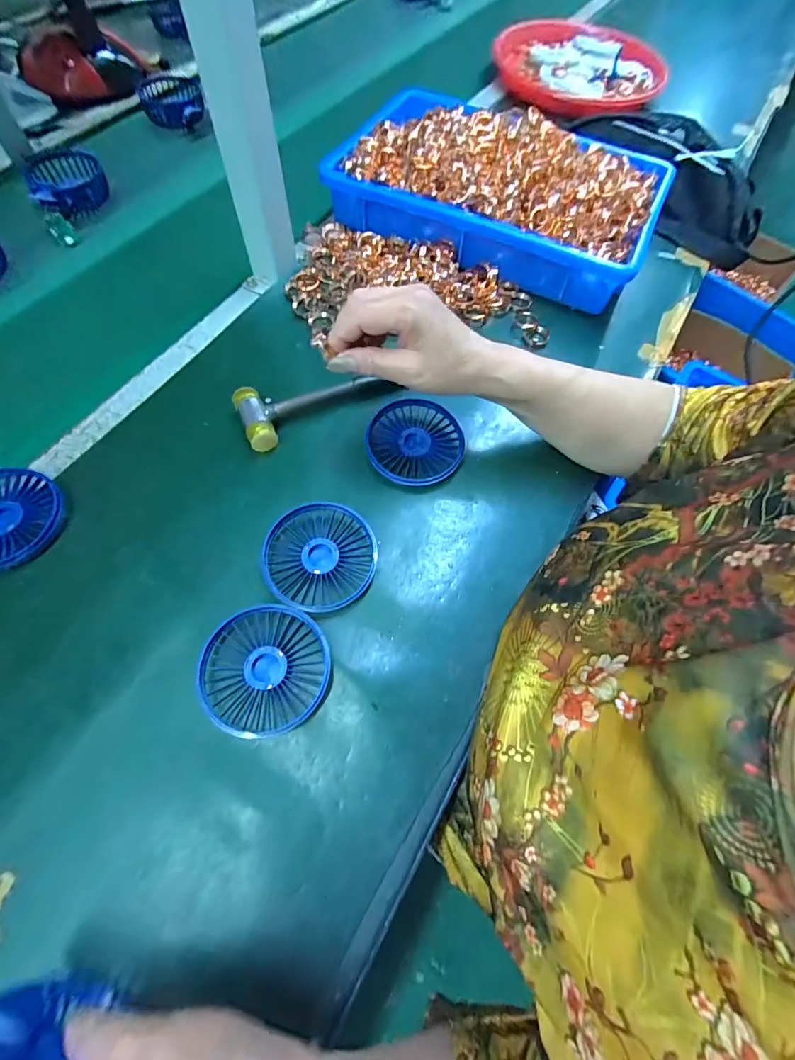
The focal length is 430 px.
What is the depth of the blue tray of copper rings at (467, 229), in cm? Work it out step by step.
Endpoints: (327, 154), (643, 265)
Physical span ≈ 39.9 cm
Span in the image = √((643 - 327)² + (265 - 154)²) = 335 px
Distance = focal length × physical span / span in the image = 430 × 39.9 / 335 = 51.2 cm
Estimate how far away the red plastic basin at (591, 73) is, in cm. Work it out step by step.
Endpoints: (492, 49), (666, 85)
Physical span ≈ 31.3 cm
Span in the image = √((666 - 492)² + (85 - 49)²) = 178 px
Distance = focal length × physical span / span in the image = 430 × 31.3 / 178 = 75.6 cm
